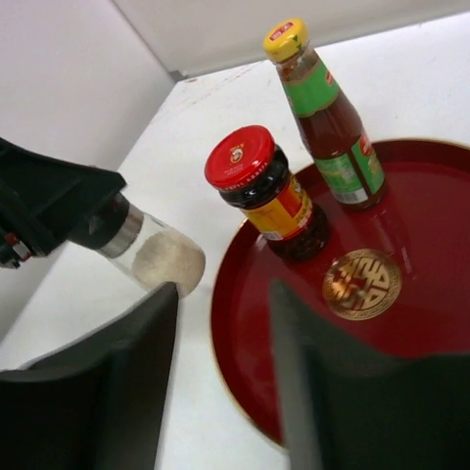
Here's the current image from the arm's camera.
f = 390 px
Query: How much is the width of the bottle at (x=334, y=136)?
Result: approximately 1.8 in
Query: what is distance of the red tray to the camera
Result: approximately 12.8 in
Query: What's the camera's distance to the bottle at (x=334, y=136)?
Result: approximately 12.4 in
Query: Compute the depth of the jar at (x=247, y=166) in camera coordinates.
Result: approximately 11.9 in
